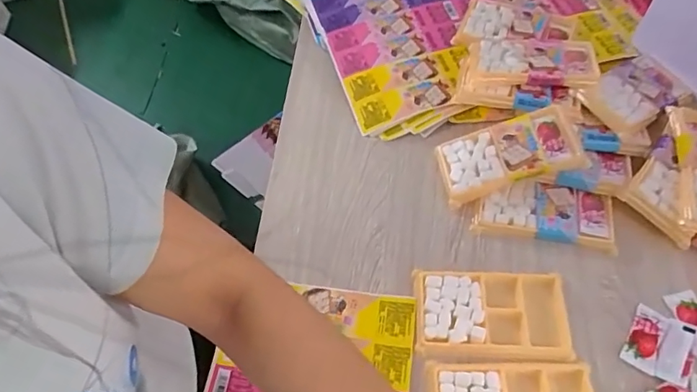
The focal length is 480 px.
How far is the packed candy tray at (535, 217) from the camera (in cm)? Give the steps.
Edge pixels: (478, 201), (613, 223)
Actual span ≈ 13.5 cm
Span in the image = sqrt((613 - 478)^2 + (223 - 201)^2) = 137 px
Depth = focal length * actual span / span in the image = 480 * 13.5 / 137 = 47.3 cm
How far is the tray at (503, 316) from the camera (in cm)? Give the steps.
Edge pixels: (417, 316), (567, 316)
Actual span ≈ 13.3 cm
Span in the image = 567 - 417 = 150 px
Depth = focal length * actual span / span in the image = 480 * 13.3 / 150 = 42.6 cm
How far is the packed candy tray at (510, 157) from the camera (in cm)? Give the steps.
Edge pixels: (442, 176), (577, 132)
Actual span ≈ 14.3 cm
Span in the image = sqrt((577 - 442)^2 + (176 - 132)^2) = 142 px
Depth = focal length * actual span / span in the image = 480 * 14.3 / 142 = 48.3 cm
